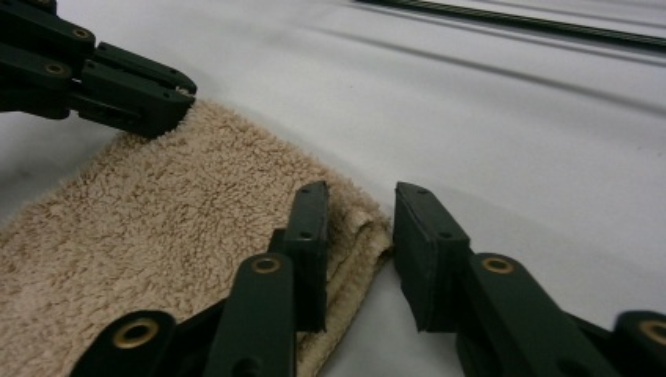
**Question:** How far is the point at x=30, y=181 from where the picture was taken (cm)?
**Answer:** About 17.4 centimetres

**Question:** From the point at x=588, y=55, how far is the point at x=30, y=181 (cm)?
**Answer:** About 26.0 centimetres

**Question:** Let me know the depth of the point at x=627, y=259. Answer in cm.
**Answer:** About 9.4 centimetres

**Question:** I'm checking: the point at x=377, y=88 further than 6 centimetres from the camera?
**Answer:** Yes

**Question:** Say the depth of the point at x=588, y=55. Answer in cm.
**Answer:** About 12.7 centimetres

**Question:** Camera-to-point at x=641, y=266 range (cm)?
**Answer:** About 9.2 centimetres

